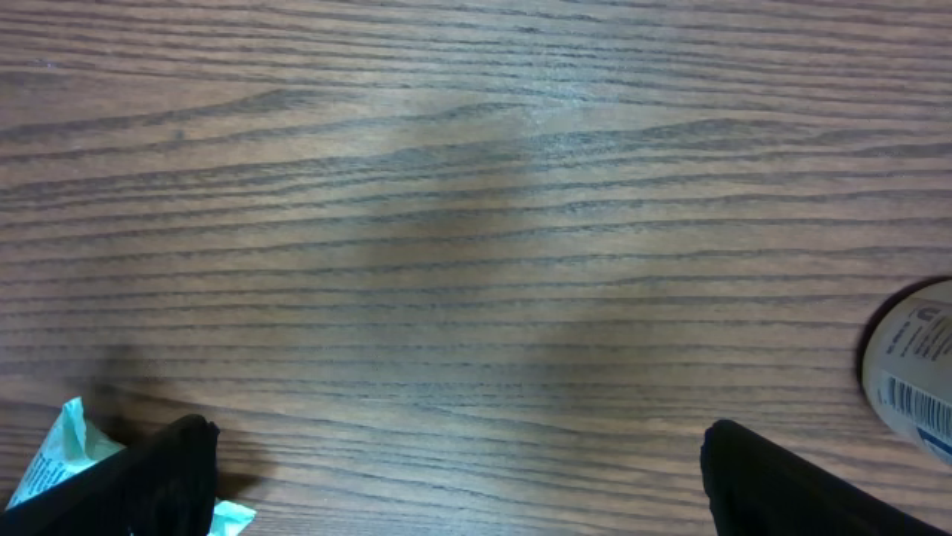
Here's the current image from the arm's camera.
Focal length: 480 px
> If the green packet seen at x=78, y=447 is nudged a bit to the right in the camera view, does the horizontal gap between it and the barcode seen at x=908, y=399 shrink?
yes
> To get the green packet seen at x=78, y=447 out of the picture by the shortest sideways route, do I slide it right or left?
left
